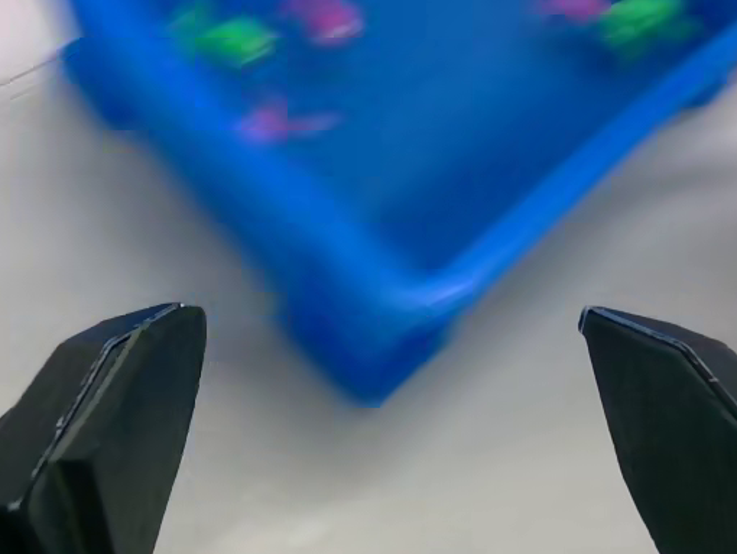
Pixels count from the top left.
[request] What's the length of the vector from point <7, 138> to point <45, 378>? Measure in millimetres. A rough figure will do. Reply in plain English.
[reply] 201 mm
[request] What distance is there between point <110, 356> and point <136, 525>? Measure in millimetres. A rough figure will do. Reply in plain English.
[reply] Roughly 21 mm in a straight line.
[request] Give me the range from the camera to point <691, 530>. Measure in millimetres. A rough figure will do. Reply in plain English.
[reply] The depth is 68 mm.
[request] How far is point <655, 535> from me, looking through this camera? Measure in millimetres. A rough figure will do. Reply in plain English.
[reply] That's 75 mm.
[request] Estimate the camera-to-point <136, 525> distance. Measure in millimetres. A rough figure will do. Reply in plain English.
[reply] I'd say 68 mm.
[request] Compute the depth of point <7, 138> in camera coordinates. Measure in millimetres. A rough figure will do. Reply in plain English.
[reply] It's roughly 225 mm from the lens.
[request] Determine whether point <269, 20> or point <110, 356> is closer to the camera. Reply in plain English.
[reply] The closer one is point <110, 356>.
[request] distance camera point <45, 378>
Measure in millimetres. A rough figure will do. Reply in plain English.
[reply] It's 67 mm away.
